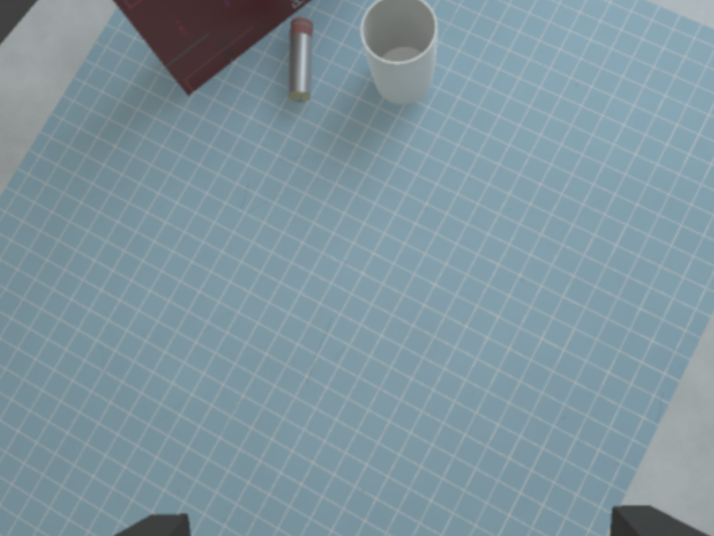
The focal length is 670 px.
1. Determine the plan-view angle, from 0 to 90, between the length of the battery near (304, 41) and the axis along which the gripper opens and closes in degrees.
88°
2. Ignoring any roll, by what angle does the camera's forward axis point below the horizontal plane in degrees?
75°
